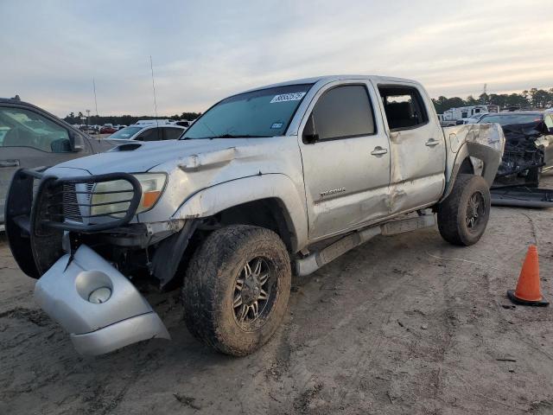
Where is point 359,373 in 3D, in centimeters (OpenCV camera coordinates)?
(54, 108, 292)

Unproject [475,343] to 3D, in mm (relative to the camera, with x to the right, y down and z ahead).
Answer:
(1437, 982, 3238)

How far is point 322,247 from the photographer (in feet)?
14.2

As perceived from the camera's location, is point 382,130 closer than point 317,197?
No

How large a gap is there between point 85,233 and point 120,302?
1.72 ft

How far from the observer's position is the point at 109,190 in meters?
2.78

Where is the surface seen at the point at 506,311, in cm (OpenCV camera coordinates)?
(193, 87, 376)

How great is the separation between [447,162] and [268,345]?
3115 millimetres

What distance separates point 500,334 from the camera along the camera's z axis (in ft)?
11.1

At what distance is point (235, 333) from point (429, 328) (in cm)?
157

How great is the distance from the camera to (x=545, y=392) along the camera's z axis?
104 inches

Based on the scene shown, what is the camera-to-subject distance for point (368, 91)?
14.3 feet

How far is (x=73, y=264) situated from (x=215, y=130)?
1922 mm

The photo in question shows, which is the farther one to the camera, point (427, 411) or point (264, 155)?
point (264, 155)

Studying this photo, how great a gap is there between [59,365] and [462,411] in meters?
2.65

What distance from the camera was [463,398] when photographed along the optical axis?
262 cm

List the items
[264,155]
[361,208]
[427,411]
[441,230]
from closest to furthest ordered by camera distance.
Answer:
1. [427,411]
2. [264,155]
3. [361,208]
4. [441,230]

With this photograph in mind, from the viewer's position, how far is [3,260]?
5629mm

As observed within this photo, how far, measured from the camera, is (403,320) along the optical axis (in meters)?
3.66

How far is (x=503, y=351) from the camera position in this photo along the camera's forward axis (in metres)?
3.13

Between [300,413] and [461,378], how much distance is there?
1065mm

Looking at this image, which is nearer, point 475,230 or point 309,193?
point 309,193

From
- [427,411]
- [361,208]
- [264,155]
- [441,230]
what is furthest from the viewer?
[441,230]
